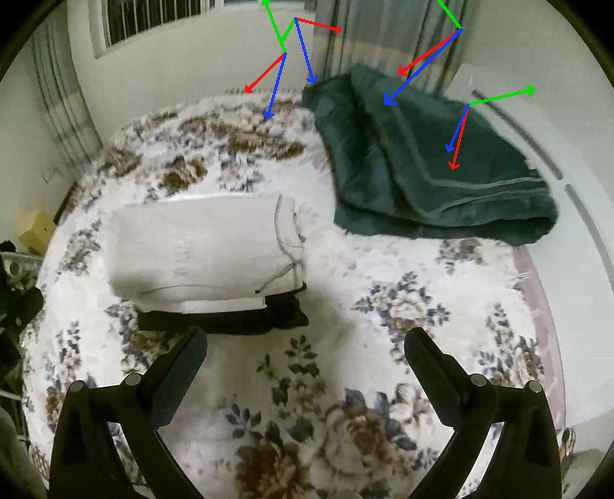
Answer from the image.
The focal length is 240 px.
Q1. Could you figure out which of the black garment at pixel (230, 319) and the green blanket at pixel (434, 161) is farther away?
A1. black garment

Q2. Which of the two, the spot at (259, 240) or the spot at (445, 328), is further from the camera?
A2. spot at (445, 328)

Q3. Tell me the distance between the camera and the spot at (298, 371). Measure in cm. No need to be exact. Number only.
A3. 36

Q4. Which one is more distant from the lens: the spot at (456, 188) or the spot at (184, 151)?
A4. spot at (184, 151)

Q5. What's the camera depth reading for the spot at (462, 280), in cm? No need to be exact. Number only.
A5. 47

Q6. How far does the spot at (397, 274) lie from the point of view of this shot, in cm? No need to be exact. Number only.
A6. 47

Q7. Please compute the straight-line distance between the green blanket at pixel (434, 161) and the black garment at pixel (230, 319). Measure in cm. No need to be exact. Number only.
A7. 43

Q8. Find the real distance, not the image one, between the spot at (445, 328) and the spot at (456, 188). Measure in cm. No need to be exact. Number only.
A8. 28

